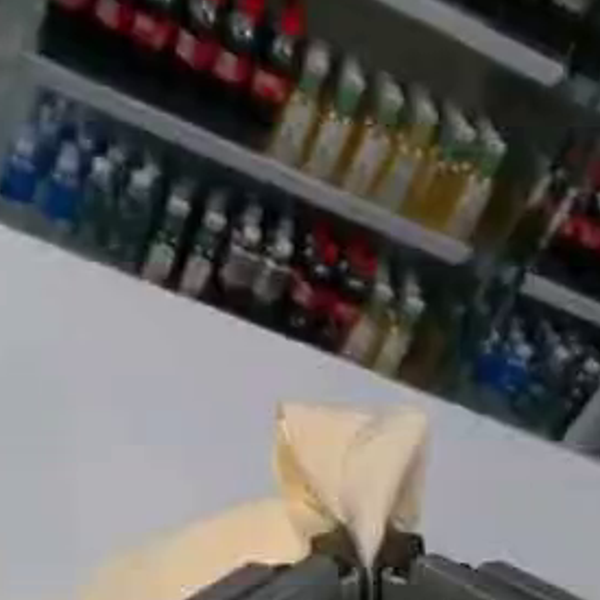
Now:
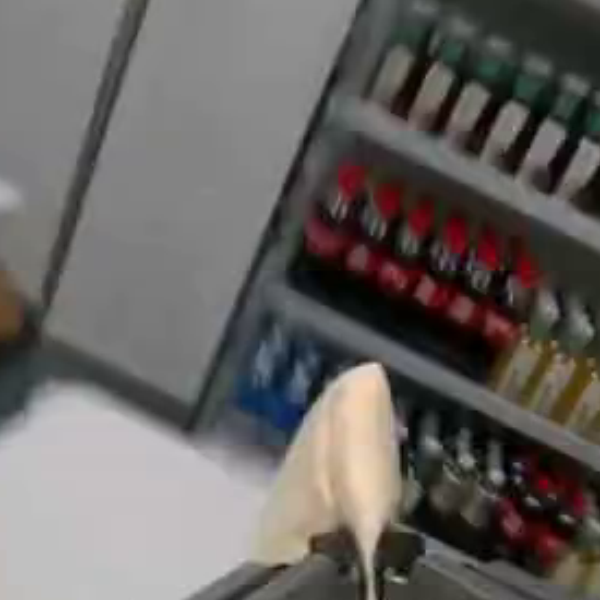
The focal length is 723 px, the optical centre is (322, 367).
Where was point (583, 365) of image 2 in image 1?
[360, 123]
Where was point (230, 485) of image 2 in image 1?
out of view
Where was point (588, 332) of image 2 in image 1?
[359, 86]
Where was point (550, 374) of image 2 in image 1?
[325, 134]
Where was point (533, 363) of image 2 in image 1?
[307, 123]
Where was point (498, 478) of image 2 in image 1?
[286, 250]
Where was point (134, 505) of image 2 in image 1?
out of view
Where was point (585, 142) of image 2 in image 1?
out of view
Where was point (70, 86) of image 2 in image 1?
out of view
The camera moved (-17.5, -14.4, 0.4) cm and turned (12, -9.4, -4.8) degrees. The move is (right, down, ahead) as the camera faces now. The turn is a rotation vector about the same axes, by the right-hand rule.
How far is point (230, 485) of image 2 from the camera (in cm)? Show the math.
Same point in image 1: out of view, so can't triangulate
Depth by eye ≈ 62.3 cm
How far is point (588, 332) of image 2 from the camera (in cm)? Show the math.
Same point in image 1: (359, 86)
Lens distortion: small
With the camera's turn undone = (359, 86) rotated by (-12, 9.4, 4.8) degrees = (491, 254)
Shift in x = 491 - 588 = -97 px
Pixels from centre = 491 - 322 = 169 px
Depth = (focal length * move right - pixels from centre * move ahead) / shift = (723 * (-17.5) - 169 * 0.4) / (-97) = (-12652.5 - 67.6) / (-97) = -12720.1 / (-97) = 131.1 cm
